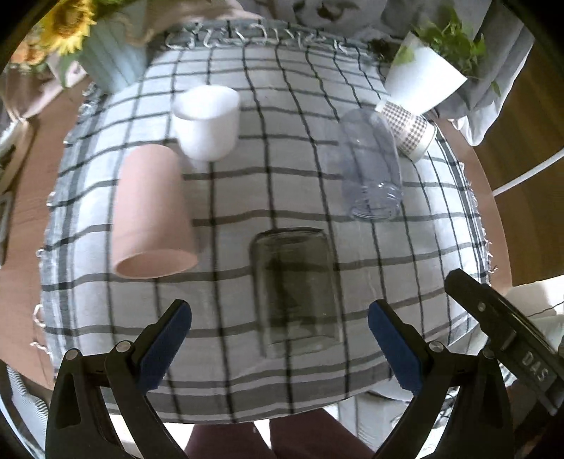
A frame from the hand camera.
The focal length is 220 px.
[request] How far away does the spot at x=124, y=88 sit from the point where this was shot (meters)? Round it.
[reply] 0.23 m.
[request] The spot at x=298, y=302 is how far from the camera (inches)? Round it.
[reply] 8 in.
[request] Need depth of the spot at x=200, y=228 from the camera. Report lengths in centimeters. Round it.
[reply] 20 cm.
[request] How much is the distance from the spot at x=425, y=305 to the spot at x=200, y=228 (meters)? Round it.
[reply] 0.29 m.
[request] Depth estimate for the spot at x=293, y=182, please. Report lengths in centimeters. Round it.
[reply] 23 cm.
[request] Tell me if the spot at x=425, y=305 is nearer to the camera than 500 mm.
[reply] Yes.
